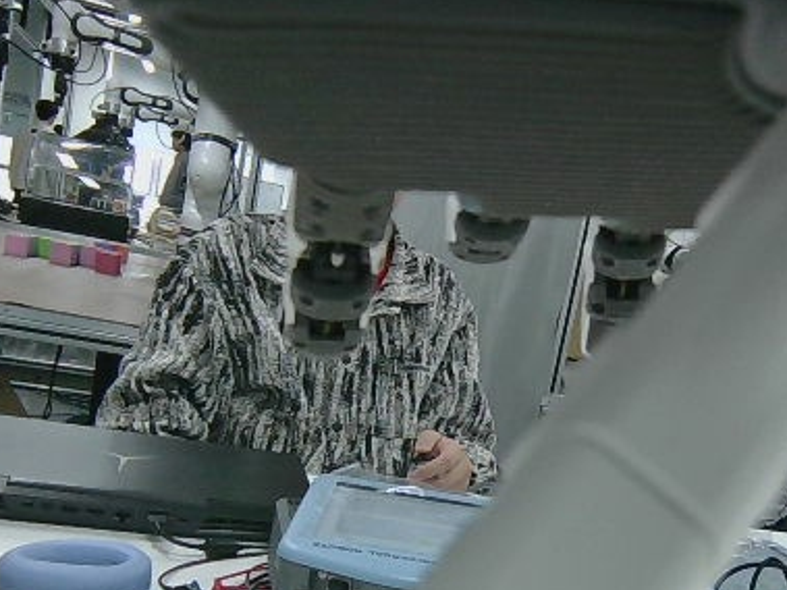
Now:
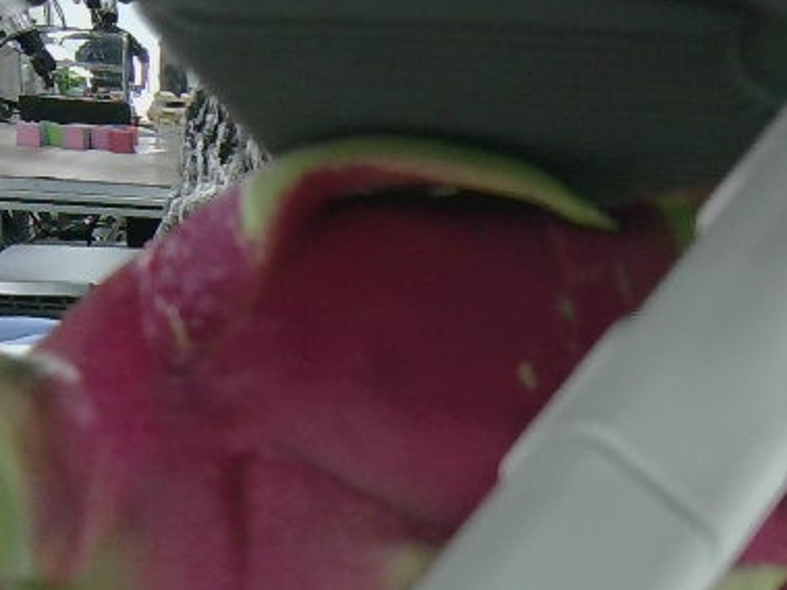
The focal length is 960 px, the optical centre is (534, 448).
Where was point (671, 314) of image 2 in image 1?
moved
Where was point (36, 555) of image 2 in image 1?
out of view
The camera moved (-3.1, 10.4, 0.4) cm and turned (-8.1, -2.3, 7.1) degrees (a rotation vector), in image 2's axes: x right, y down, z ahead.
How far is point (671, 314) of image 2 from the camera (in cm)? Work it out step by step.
Same point in image 1: it moved, so can't triangulate
Depth: about 8.5 cm
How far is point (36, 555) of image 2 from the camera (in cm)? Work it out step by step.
Same point in image 1: out of view, so can't triangulate
Depth: about 11.9 cm
